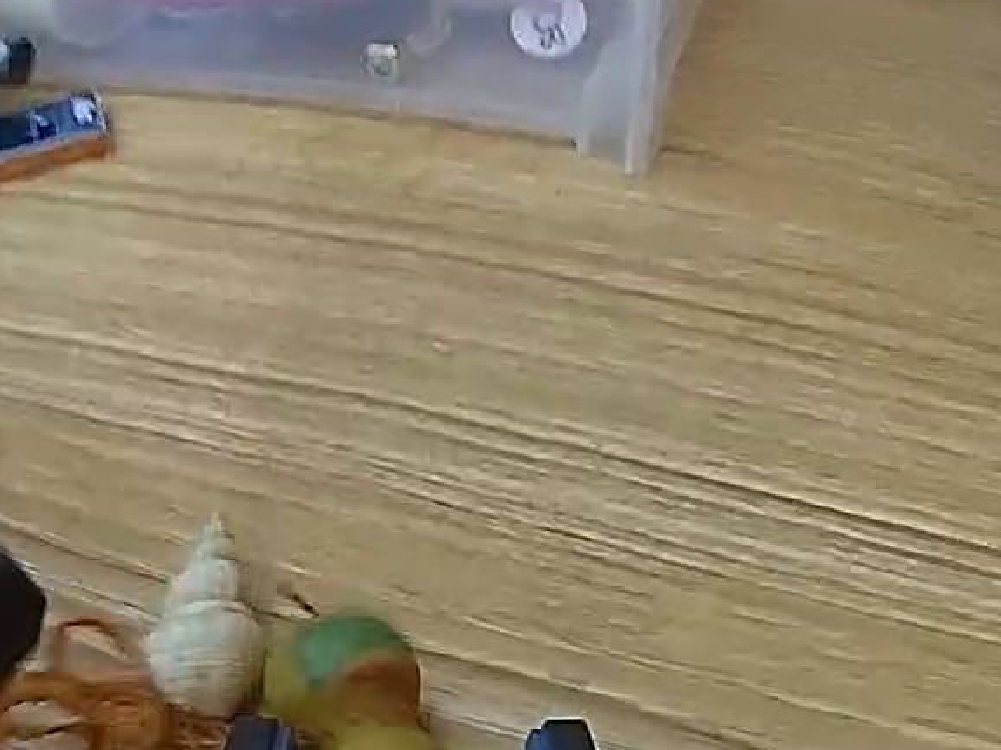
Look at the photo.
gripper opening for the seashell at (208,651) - 0.6 in.
